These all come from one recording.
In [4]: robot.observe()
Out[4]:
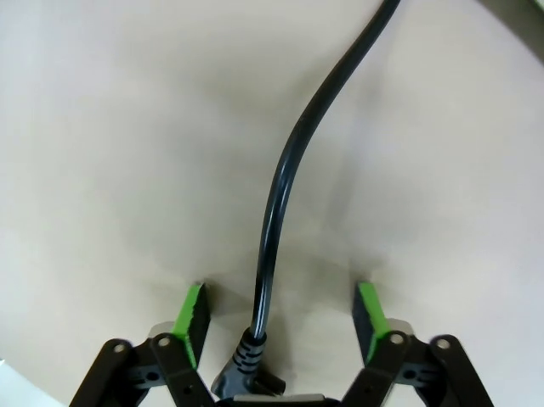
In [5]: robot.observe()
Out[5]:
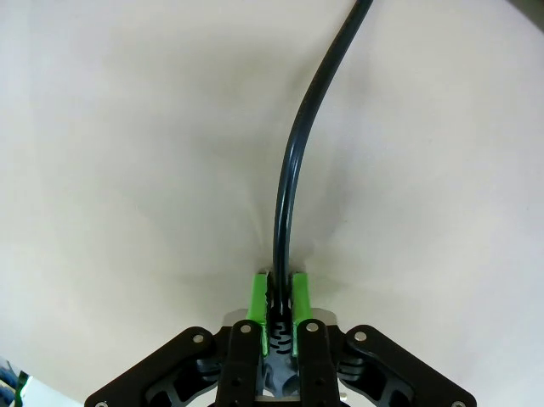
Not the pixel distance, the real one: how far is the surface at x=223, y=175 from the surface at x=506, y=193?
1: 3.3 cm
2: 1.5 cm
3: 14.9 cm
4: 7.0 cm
3

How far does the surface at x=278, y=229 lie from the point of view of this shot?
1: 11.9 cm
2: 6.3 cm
1

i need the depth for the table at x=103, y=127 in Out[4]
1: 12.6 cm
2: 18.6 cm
1

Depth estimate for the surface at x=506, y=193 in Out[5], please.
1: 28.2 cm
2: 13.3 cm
2

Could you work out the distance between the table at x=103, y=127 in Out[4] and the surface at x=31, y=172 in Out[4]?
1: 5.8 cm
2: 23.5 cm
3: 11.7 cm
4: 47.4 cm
1

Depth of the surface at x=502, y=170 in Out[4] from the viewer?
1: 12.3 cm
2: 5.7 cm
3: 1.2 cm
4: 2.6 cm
1

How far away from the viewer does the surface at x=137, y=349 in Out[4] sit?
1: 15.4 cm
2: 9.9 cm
2

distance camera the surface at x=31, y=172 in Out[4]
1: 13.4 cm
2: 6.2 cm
1

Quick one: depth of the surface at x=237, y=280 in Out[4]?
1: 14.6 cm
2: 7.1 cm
1

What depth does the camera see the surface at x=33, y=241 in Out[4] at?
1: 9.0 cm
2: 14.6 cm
2

